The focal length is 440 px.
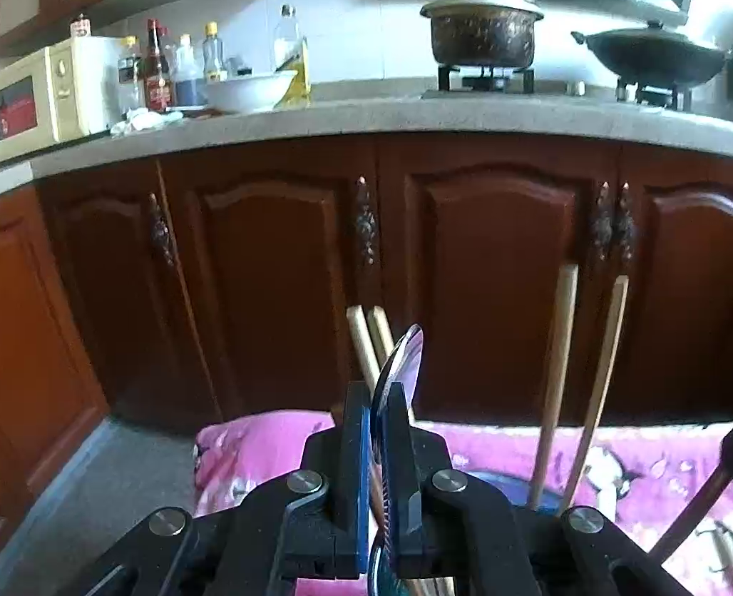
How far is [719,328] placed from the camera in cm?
67.5

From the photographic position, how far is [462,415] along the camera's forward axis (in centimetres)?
86.4

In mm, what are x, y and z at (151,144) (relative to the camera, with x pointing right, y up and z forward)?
(-386, 273, 687)

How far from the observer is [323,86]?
1097 millimetres

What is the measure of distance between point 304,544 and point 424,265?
26.65 inches

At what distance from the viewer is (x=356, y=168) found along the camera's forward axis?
2.192 ft

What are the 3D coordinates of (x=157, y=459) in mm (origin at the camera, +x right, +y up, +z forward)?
(-547, -422, 1004)

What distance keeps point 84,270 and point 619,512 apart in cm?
104.8

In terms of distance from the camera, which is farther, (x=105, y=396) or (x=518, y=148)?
(x=105, y=396)

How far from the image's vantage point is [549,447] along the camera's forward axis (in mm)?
182

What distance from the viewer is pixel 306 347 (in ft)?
2.773

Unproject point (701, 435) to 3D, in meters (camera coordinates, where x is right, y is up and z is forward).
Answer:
(0.279, -0.116, 0.275)

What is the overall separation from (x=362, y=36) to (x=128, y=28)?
0.798m

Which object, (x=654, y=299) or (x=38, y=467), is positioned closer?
(x=654, y=299)

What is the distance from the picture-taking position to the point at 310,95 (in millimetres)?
1065

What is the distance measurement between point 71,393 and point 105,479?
0.781 ft

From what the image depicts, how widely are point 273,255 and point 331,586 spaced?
59.5 cm

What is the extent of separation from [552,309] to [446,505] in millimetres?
721

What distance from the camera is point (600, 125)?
1.819 ft

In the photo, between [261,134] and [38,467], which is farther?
[38,467]

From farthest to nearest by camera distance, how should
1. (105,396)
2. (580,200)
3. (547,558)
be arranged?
(105,396) → (580,200) → (547,558)

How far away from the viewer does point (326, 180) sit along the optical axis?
686 mm

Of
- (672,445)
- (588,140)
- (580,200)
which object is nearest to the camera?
(672,445)
